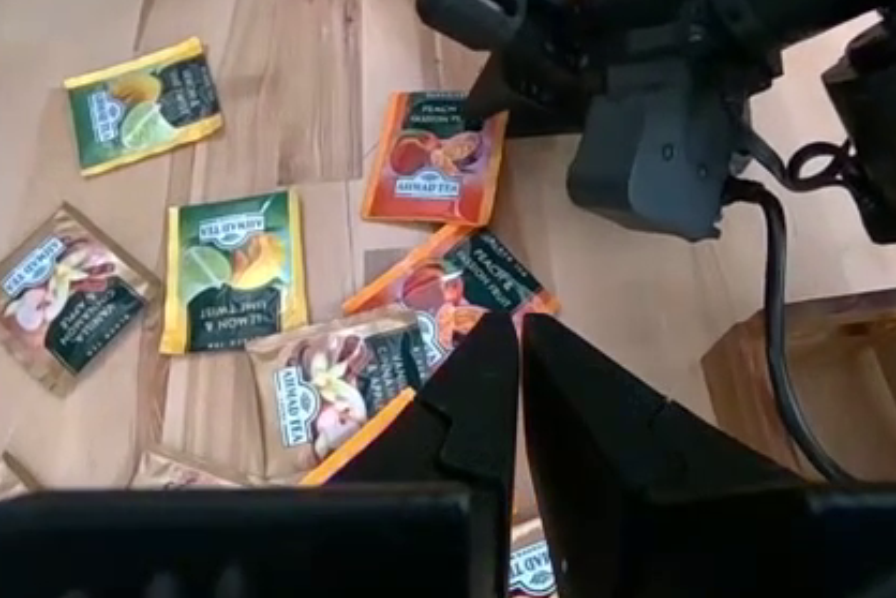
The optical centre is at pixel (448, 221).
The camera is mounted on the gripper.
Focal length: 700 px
What are the coordinates, in inches, of the packet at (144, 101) in a camera-centered frame with axes x right, y down, z forward?
(-6.7, -2.5, 14.6)
